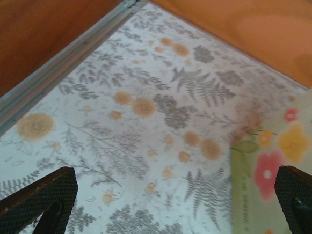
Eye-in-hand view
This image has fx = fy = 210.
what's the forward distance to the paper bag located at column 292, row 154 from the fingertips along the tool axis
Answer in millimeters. Approx. 125 mm.
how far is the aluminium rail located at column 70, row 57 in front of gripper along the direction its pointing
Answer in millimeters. I'd say 343 mm.
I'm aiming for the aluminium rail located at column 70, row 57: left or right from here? Left!
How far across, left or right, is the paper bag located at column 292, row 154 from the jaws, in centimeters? 14.0 cm to the right or so.
